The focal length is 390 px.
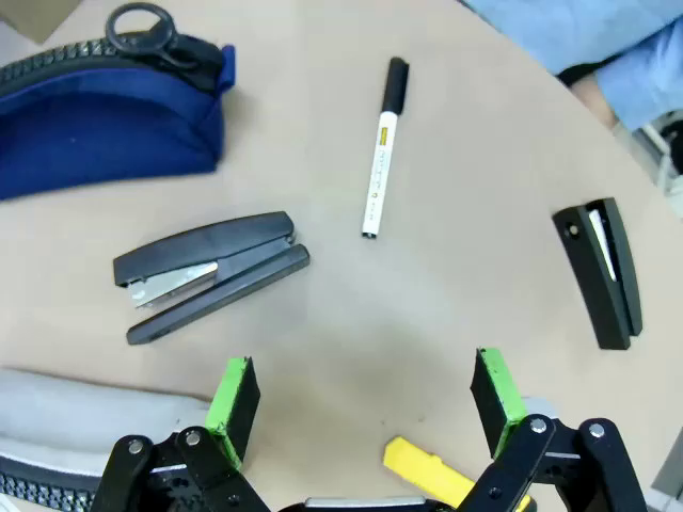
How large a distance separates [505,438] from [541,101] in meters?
0.293

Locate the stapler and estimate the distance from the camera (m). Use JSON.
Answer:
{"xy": [208, 272], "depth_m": 0.221}

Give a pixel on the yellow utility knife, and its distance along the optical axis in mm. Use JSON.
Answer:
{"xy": [426, 467], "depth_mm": 238}

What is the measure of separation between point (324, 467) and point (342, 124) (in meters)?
0.236

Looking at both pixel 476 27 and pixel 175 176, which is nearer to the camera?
pixel 175 176

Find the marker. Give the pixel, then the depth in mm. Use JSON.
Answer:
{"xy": [383, 149], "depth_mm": 255}

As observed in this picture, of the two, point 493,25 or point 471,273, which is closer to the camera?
point 471,273

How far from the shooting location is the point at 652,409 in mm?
274

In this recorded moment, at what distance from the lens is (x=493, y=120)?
27.6cm

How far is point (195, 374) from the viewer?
0.767ft

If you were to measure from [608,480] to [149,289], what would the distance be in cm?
24.0

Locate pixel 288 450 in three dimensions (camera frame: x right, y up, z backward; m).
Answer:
(-0.036, -0.124, -0.236)

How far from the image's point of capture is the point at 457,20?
0.282 m

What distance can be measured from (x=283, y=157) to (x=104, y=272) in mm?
147

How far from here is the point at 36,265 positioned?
0.225 metres

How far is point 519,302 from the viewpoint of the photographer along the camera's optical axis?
0.866 feet

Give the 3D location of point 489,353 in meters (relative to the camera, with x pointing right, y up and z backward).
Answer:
(0.051, -0.031, -0.127)

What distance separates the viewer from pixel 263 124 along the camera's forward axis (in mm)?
254

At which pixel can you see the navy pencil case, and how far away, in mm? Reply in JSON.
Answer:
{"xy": [108, 118], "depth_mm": 186}

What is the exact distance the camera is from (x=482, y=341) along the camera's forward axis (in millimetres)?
258
